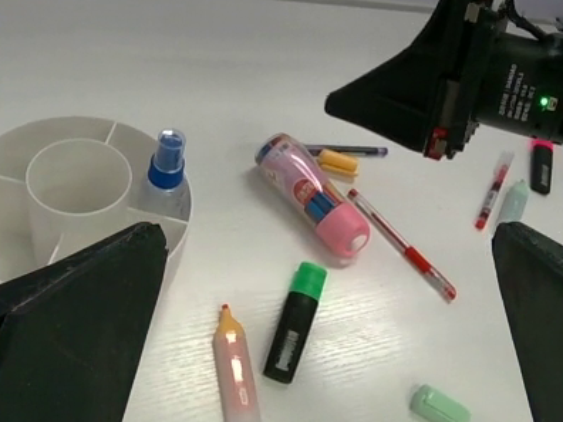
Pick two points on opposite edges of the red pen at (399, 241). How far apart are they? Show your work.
Real size ≈ 14.7 cm
Edges: (348, 191), (454, 296)
Size in the image = √((454 - 348)² + (296 - 191)²) = 149 px
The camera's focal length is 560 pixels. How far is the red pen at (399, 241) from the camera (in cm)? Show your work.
Depth = focal length · real size / size in the image = 560 · 14.7 / 149 = 55.2 cm
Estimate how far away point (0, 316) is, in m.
0.085
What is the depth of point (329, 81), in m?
0.675
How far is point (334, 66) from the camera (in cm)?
69.7
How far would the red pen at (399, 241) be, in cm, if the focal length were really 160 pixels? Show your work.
Depth = focal length · real size / size in the image = 160 · 14.7 / 149 = 15.8 cm
